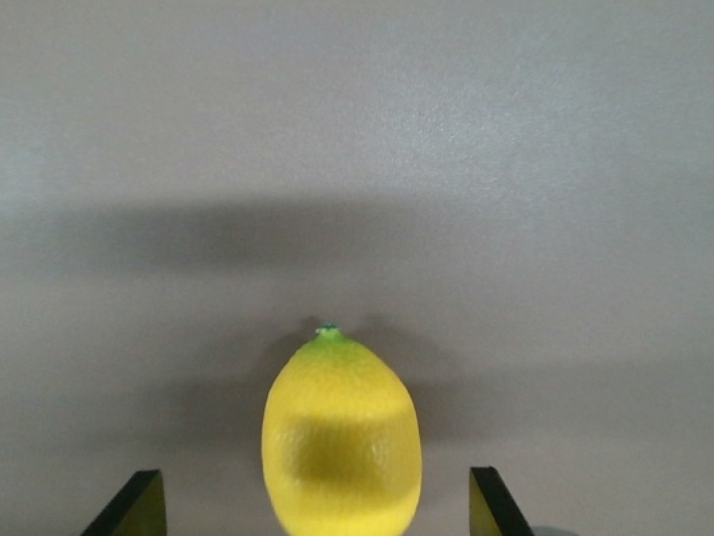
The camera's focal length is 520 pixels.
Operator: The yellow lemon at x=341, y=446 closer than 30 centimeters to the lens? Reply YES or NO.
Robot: YES
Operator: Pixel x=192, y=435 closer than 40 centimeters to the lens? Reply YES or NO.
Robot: YES
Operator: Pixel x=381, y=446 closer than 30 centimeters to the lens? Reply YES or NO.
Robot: YES
